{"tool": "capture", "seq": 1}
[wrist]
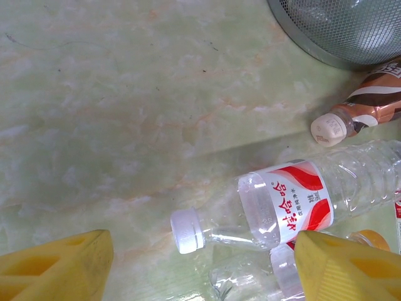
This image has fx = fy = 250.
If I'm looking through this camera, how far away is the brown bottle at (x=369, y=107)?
0.243 m.
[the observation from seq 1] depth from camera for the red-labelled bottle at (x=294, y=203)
0.182 m.
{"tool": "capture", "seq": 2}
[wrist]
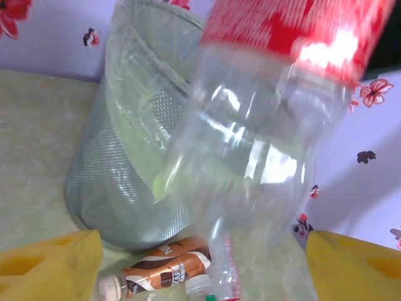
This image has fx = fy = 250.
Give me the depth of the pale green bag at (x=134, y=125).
0.206 m.
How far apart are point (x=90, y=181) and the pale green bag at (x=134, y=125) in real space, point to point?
0.148 m.
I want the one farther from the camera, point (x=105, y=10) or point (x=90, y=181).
Point (x=105, y=10).
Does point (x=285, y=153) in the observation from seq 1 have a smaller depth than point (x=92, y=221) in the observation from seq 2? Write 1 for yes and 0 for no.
1
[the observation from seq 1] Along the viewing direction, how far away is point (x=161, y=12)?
0.258 m.
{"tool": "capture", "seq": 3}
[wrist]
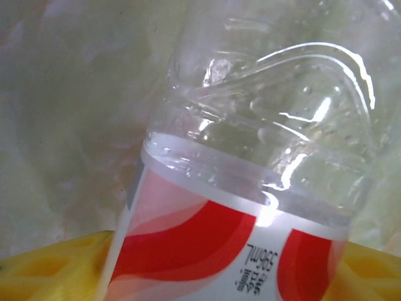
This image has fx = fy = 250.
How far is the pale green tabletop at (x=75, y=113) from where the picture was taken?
0.103 m.
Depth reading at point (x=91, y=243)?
0.078 m.
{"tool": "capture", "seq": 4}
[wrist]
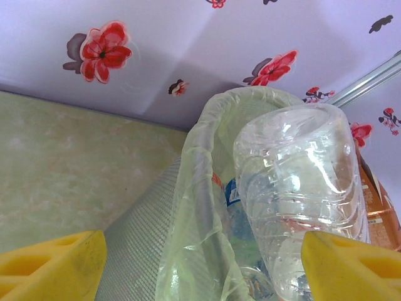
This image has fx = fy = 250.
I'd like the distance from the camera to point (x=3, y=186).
0.307 m.
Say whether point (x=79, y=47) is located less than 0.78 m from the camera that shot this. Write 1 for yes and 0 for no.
1
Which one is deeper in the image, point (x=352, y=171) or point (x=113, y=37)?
Point (x=113, y=37).
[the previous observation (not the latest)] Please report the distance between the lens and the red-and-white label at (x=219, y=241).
0.054 m.
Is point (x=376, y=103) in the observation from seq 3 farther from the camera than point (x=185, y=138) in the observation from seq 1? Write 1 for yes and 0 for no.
0
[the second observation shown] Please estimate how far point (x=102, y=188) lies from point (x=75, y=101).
0.302 m.
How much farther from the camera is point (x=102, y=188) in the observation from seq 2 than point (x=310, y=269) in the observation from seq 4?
0.208 m.
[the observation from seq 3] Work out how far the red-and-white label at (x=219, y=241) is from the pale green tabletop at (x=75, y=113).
0.083 m.
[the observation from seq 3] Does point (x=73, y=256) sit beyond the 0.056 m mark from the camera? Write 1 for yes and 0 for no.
1
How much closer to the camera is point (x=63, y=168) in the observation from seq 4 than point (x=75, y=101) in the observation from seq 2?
0.150 m.
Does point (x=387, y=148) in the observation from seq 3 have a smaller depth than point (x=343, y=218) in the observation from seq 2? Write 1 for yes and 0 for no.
1
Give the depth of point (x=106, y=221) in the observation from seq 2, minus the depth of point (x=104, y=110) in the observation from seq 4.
-0.157 m.
